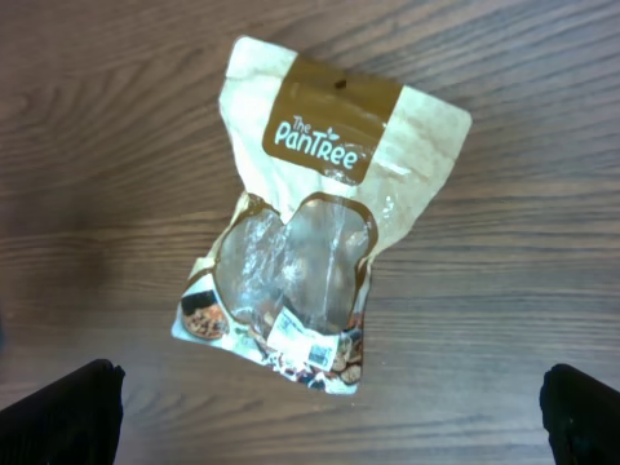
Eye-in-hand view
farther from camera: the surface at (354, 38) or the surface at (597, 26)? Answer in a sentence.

Measured from the camera, the farther of the surface at (354, 38) and the surface at (597, 26) is the surface at (354, 38).

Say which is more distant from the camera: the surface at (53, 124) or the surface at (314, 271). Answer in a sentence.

Between the surface at (53, 124) and the surface at (314, 271), the one lying at greater depth is the surface at (53, 124).

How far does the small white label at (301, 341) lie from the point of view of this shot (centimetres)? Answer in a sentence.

The small white label at (301, 341) has a depth from the camera of 28.9 cm.

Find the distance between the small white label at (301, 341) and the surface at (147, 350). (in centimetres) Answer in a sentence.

Going straight from the small white label at (301, 341) to the surface at (147, 350) covers 18.3 cm.

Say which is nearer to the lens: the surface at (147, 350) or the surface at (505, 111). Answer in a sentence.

Comparing the surface at (147, 350) with the surface at (505, 111), the nearer to the camera is the surface at (505, 111).

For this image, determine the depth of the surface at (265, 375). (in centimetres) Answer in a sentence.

The scene depth at the surface at (265, 375) is 35.2 cm.

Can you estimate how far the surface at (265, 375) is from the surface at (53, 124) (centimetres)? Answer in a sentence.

The surface at (53, 124) and the surface at (265, 375) sit about 28.0 cm from each other.

